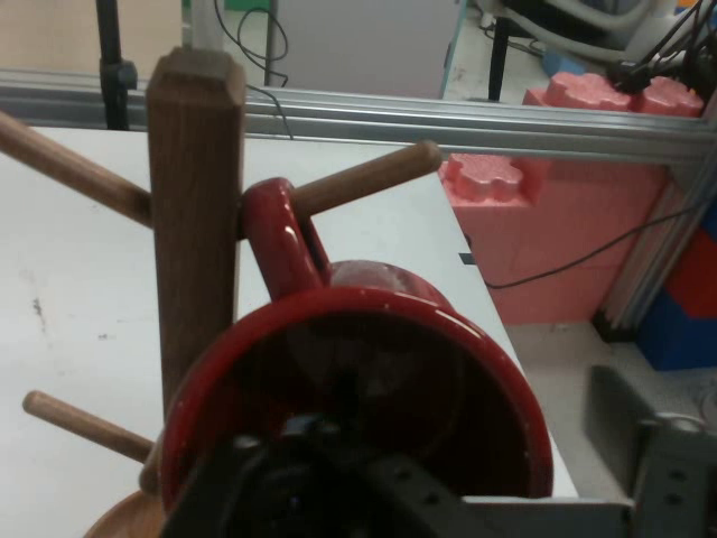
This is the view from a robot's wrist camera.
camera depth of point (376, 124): 943 millimetres.
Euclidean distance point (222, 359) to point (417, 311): 49 millimetres.
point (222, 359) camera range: 165 millimetres.
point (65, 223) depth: 609 millimetres.
